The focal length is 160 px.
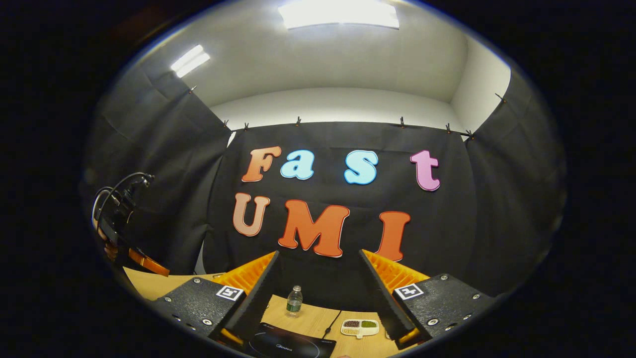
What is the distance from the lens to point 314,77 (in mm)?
1571

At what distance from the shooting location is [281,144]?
934 mm

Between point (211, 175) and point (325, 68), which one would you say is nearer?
point (211, 175)

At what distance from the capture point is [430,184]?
637 millimetres

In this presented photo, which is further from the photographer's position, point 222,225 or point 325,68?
point 325,68

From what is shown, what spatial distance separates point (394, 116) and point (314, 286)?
176.5 centimetres

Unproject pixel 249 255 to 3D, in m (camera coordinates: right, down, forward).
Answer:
(-0.412, 0.490, 0.780)

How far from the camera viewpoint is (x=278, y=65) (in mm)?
1357

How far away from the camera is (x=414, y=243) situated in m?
0.587

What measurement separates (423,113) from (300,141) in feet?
4.824

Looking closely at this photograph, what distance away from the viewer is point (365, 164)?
0.749 metres

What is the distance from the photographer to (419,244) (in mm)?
579

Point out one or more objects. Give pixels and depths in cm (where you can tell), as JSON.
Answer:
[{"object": "dish", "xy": [359, 327]}, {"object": "cooktop", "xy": [290, 345]}, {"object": "bottle", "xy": [294, 301], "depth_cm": 45.3}]

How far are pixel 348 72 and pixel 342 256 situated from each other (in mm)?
1997

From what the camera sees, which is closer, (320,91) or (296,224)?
(296,224)

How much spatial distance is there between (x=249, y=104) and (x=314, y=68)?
44.09 inches

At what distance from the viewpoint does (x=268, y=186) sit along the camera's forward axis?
33.94 inches

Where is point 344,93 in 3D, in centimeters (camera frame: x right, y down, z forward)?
(30.0, -121.9, 162.7)
